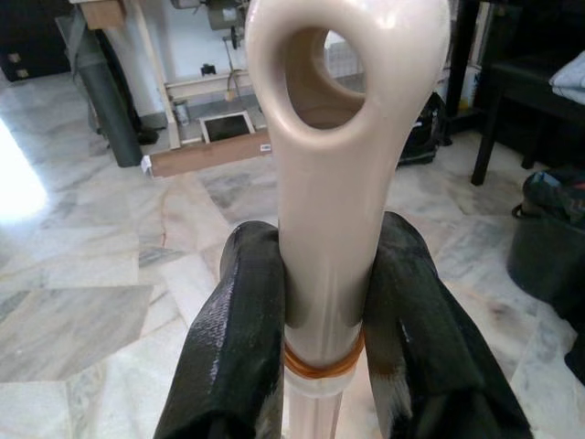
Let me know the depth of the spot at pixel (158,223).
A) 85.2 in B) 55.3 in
B) 55.3 in
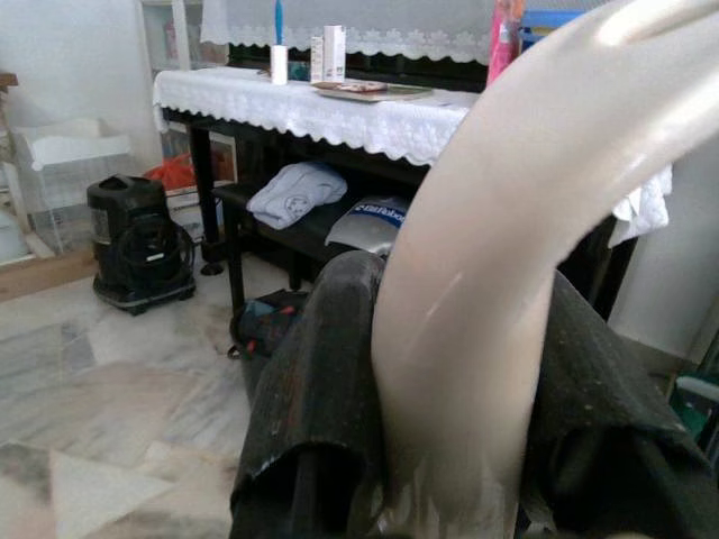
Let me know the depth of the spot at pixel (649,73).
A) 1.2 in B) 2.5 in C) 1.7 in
B) 2.5 in
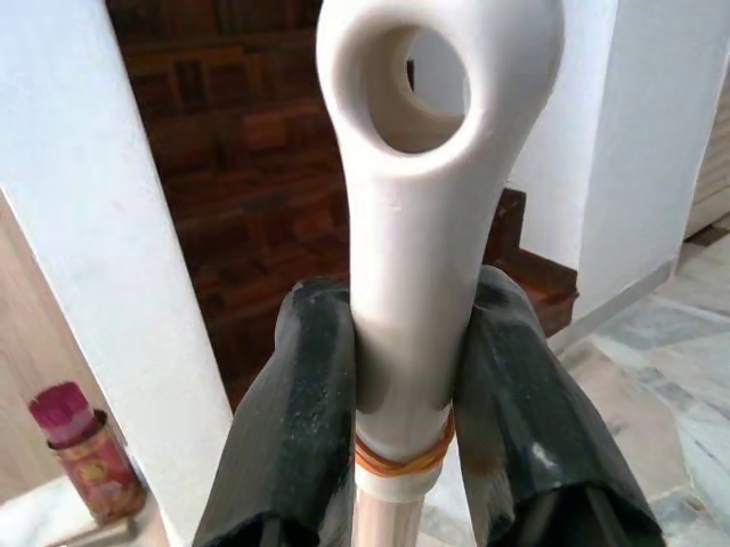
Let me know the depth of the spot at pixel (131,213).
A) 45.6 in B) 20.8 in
B) 20.8 in
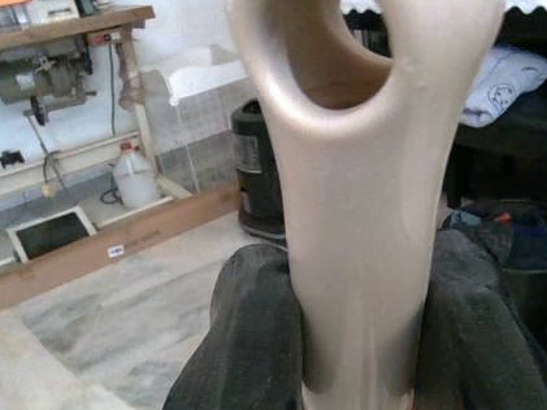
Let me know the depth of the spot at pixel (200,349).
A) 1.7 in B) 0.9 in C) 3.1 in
C) 3.1 in
